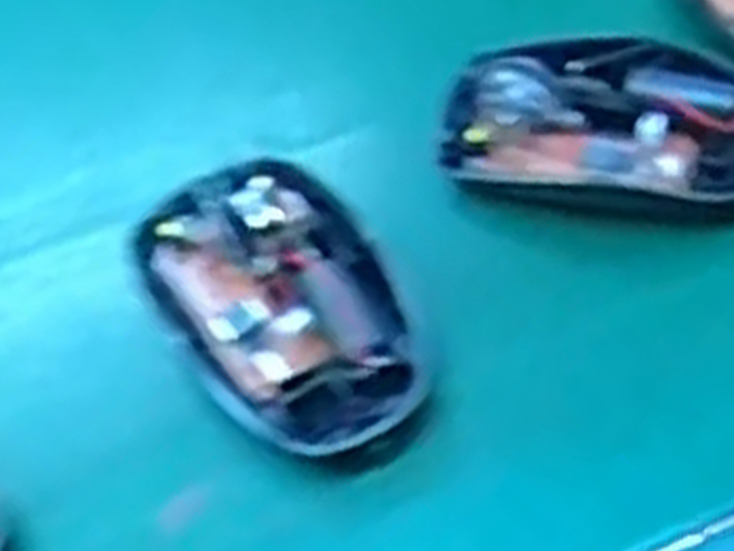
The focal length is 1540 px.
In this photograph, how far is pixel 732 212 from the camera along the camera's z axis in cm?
42.6

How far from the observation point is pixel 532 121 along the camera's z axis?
1.483 feet

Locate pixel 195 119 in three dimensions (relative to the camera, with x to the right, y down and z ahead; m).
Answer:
(-0.131, -0.123, 1.288)

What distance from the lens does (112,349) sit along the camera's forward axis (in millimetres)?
450

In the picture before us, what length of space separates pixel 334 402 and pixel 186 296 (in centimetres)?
6.2

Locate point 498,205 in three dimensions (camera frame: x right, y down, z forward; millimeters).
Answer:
(38, -20, 452)

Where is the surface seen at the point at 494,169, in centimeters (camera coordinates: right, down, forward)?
(3.7, -3.1, 45.2)

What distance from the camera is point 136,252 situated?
45.5 cm

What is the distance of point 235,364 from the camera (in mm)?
428

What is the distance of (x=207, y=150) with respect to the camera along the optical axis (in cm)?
127.9

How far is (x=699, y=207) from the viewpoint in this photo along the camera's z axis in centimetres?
42.8

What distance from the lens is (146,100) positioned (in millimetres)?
1255

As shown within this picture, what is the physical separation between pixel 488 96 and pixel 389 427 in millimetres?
107

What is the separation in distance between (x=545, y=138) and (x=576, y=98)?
0.053 feet

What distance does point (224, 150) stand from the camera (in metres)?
1.290
